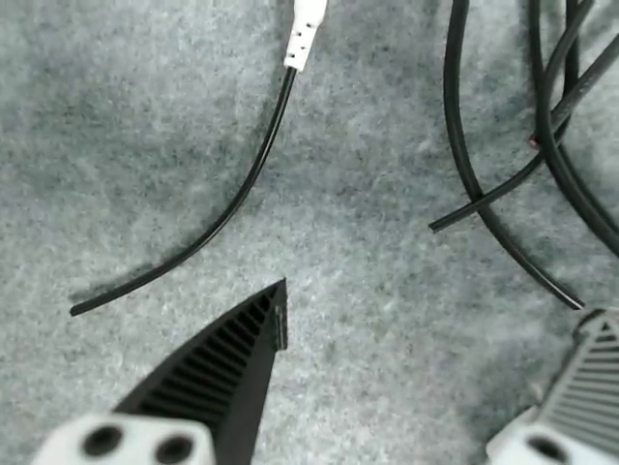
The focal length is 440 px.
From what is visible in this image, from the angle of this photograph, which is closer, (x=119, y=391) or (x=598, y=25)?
(x=598, y=25)

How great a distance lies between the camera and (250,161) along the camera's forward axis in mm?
160

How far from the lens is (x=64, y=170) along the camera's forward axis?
0.163 metres

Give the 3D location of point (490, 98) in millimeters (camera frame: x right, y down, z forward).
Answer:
(64, -48, 155)

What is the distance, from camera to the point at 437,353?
0.165 meters

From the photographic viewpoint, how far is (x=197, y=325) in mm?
168

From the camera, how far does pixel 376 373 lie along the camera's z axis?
167 millimetres

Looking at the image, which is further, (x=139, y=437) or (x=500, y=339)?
(x=500, y=339)

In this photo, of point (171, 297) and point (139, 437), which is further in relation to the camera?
point (171, 297)

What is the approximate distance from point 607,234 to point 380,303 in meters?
0.076

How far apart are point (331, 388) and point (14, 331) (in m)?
0.126

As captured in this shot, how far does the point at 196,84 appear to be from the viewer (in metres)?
0.158

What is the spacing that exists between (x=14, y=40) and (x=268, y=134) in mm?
101

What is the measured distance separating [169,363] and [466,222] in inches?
4.49

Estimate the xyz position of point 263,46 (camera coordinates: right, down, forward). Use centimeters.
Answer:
(-1.6, -6.6, 15.6)

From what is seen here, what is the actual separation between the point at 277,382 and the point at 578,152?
139 mm

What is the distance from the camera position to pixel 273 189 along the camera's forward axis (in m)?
0.161

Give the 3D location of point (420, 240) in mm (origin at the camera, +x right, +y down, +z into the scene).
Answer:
(41, 3, 160)

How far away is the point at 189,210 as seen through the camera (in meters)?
0.163

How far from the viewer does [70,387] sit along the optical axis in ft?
0.567

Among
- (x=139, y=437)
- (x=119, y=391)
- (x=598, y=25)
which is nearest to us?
(x=139, y=437)

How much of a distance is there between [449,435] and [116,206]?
0.154 m

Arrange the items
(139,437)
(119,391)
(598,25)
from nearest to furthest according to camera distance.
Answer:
(139,437), (598,25), (119,391)
